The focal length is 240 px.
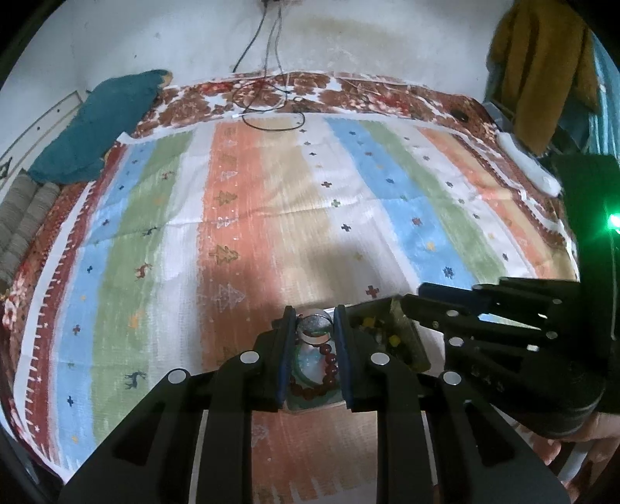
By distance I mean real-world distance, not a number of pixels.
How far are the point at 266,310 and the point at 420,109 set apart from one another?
97.4 centimetres

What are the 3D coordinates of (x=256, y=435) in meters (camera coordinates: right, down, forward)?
(-0.059, 0.184, 0.189)

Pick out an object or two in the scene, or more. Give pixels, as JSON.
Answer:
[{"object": "silver ring", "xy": [315, 325]}]

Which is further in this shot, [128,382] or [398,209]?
[398,209]

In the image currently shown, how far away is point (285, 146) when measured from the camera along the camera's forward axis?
0.511 m

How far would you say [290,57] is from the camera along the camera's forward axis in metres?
0.723

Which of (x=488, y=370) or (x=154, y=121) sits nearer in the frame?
(x=488, y=370)

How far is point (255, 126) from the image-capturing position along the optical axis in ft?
1.842

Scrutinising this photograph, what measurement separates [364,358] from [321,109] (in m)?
0.797

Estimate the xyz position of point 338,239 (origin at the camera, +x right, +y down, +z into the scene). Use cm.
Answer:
(3.8, -2.5, 36.2)

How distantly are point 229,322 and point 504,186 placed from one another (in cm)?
84.6

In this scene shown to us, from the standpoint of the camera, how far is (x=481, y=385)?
0.065 meters

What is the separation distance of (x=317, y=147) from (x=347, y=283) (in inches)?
14.08

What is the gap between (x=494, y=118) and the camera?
0.820 meters

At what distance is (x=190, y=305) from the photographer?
0.876 ft

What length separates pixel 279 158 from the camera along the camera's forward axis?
479 mm

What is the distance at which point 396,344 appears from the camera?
0.246m

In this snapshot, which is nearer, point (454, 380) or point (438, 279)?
point (454, 380)
